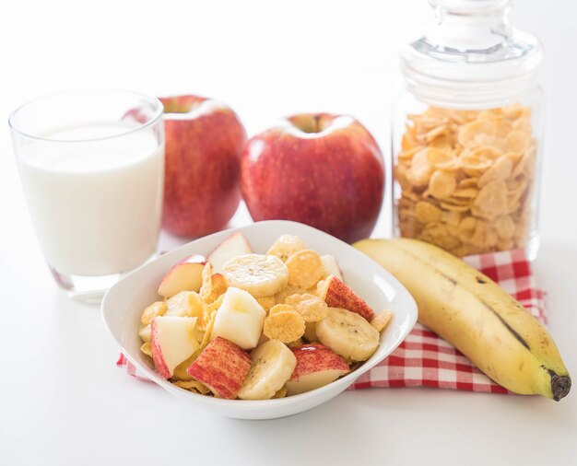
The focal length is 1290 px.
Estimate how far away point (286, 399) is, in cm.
57.9
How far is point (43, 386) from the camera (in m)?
0.66
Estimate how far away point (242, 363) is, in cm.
59.5
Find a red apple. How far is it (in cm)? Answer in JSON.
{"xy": [315, 174], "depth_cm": 74.3}
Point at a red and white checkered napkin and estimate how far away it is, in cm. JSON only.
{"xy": [441, 353], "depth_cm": 66.0}
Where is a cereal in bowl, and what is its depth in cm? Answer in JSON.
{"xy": [258, 323], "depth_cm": 60.4}
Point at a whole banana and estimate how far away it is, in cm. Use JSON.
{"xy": [476, 316], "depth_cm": 64.4}
